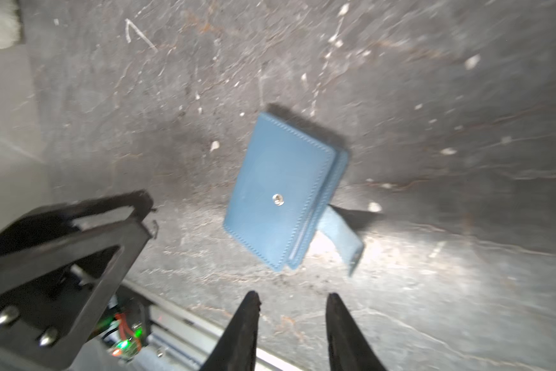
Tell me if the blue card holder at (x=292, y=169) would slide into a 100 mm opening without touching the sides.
Yes
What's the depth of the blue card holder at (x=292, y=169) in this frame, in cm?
16.7 cm
